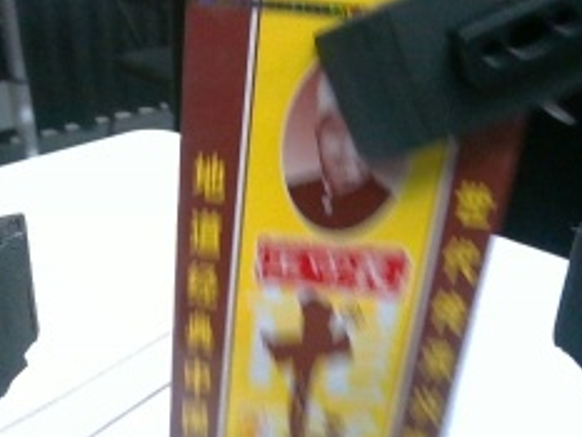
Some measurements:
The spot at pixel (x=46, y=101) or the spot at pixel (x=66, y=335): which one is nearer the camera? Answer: That would be the spot at pixel (x=66, y=335).
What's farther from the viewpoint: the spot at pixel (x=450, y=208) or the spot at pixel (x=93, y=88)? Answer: The spot at pixel (x=93, y=88) is the farther one.
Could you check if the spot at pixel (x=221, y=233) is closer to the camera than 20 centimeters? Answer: yes
